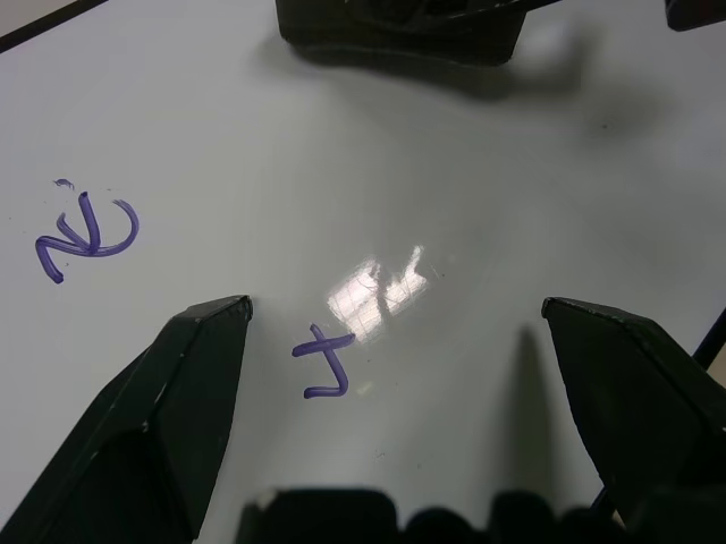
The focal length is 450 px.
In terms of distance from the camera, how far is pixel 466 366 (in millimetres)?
107

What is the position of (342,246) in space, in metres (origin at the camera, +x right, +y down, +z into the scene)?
(-0.005, -0.007, 0.115)

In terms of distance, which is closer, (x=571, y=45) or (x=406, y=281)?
(x=406, y=281)

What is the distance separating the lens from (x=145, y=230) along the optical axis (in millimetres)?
112

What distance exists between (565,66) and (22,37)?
0.167 m

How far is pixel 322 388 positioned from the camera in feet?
0.336

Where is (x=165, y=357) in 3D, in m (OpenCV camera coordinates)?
(-0.031, 0.013, 0.069)

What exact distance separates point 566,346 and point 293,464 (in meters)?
0.064

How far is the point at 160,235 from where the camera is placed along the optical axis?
4.41 inches

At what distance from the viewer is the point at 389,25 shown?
116 mm

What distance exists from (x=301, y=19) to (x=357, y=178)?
4.7cm

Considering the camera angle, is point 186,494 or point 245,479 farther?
point 245,479

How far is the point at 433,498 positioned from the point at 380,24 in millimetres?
117

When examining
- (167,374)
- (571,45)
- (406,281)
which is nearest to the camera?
(167,374)

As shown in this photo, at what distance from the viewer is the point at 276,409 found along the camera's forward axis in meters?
0.099

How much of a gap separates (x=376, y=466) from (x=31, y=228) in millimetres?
101

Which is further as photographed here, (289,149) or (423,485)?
(289,149)

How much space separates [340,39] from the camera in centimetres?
12.5

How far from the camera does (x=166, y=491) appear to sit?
0.212 feet

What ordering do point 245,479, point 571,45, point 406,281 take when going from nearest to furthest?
1. point 245,479
2. point 406,281
3. point 571,45

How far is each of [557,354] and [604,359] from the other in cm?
2.2

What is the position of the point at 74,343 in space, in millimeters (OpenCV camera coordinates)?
(-65, 16, 101)

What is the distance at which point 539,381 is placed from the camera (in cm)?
10.7
